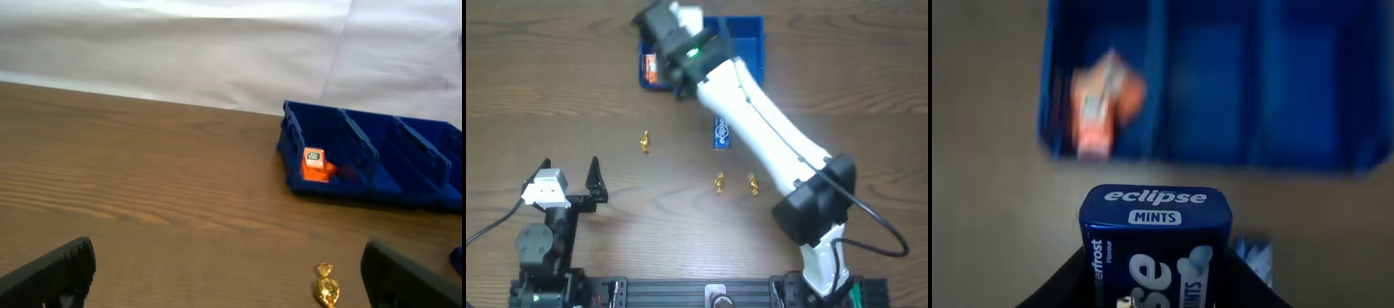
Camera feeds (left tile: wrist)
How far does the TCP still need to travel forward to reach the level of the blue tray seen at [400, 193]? 26.2 cm.
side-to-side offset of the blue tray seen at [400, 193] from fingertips Right 22.9 cm.
